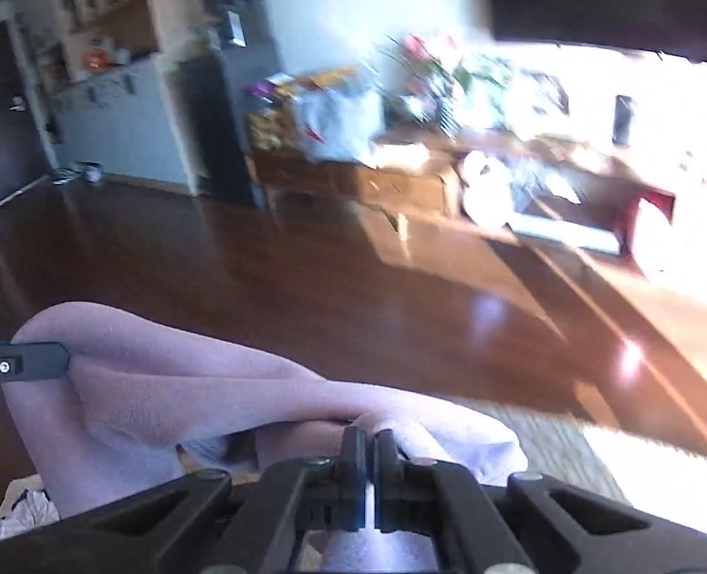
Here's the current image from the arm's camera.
Give the depth of pixel x=570, y=142 relative to the camera.
A. 1.5 m B. 6.8 m C. 2.5 m D. 4.1 m
=> A.
Tell me how far into the scene pixel x=305, y=308 sits, measured from the camera.
A. 1.0 m B. 1.7 m
=> B.
Depth to pixel x=210, y=272, please.
A. 11.1 m B. 2.1 m C. 6.3 m D. 3.6 m
=> B.
